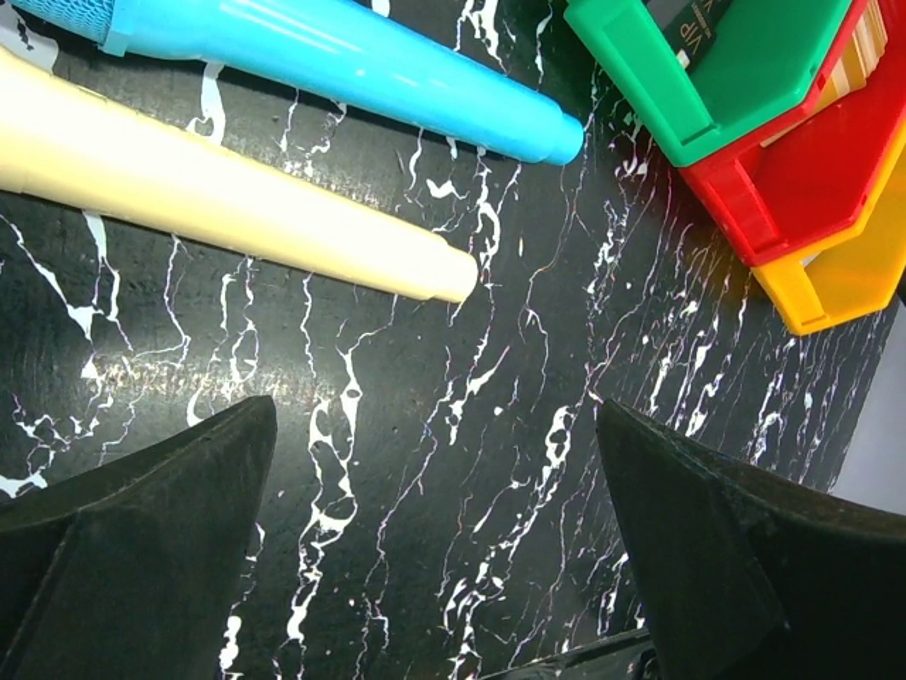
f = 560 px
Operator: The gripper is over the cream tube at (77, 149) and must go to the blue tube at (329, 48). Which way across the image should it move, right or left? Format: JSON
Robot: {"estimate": "right"}
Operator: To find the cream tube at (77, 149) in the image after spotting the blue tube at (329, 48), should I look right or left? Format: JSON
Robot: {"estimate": "left"}
